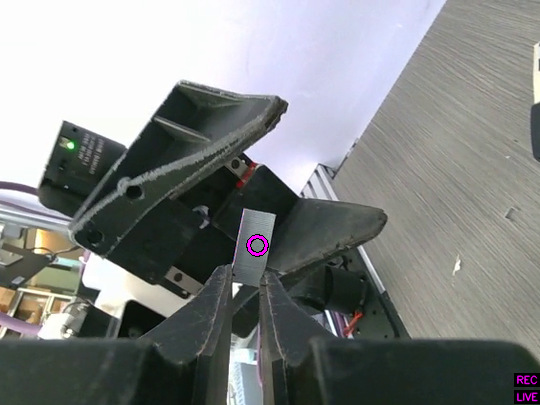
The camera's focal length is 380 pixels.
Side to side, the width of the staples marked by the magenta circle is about 13 mm.
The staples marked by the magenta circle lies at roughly 151 mm from the camera.
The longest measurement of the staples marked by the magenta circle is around 30 mm.
